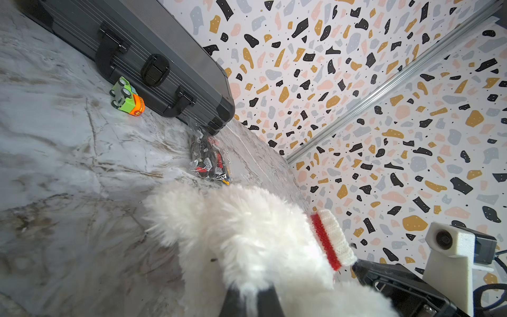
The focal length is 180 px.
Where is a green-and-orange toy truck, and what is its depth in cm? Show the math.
Position in the image: (127, 101)
Edges: (117, 109), (135, 90)
Span in the image = sqrt((135 - 117)^2 + (109 - 90)^2) = 26 px
Actual span: about 4.0 cm
Depth = focal length * actual span / span in the image = 180 * 4.0 / 26 = 27.7 cm
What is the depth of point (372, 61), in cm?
71.2
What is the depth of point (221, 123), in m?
0.401
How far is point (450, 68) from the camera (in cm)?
72.3
